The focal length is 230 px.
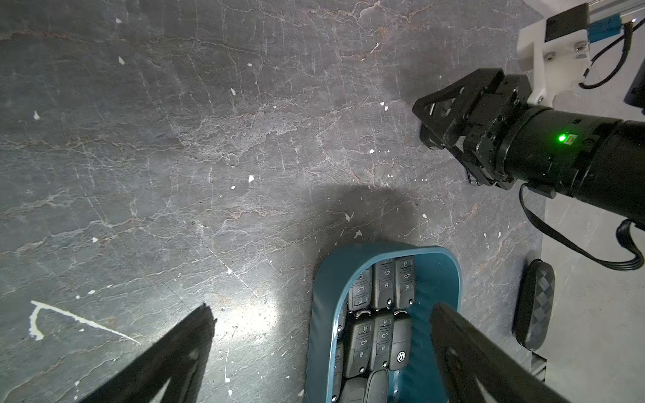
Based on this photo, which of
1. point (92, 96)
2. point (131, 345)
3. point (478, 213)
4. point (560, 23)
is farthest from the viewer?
point (478, 213)

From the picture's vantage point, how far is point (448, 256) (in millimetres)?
233

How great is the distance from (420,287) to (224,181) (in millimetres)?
255

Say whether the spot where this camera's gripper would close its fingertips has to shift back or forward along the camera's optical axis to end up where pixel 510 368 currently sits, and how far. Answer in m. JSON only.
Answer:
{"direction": "back", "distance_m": 0.034}

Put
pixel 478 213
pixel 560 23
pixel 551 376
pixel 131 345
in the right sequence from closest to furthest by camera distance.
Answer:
pixel 131 345 → pixel 560 23 → pixel 478 213 → pixel 551 376

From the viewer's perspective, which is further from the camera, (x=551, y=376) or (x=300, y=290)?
(x=551, y=376)

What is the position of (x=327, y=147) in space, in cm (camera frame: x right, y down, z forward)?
(0.6, -4.3, 23.1)

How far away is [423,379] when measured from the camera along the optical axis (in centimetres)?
27.8

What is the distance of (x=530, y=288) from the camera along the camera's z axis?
439 millimetres

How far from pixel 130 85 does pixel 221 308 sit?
6.88 inches

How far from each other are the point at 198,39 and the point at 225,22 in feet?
0.085

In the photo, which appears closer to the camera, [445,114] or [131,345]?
[131,345]

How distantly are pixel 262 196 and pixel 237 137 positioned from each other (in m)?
0.053

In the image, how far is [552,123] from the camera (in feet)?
0.556

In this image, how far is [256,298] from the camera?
0.210m

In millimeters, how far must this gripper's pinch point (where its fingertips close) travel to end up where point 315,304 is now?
130

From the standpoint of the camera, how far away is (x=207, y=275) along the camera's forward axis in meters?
0.189

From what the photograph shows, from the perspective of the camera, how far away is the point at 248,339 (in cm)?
20.9

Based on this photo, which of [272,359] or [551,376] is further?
[551,376]

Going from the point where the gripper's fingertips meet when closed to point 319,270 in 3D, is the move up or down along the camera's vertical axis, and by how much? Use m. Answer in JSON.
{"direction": "down", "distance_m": 0.022}

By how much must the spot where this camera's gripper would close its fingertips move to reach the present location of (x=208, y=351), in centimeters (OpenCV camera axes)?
(-4.8, 1.2, -0.1)

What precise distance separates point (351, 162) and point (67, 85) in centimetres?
22.2

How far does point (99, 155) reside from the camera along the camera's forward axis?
15.3 cm

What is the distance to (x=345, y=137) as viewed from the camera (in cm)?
24.0

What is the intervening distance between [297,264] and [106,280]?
144 millimetres

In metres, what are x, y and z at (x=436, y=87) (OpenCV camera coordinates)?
(0.151, -0.130, 0.297)

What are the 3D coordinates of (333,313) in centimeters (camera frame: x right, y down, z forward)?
(0.9, 8.5, 17.2)
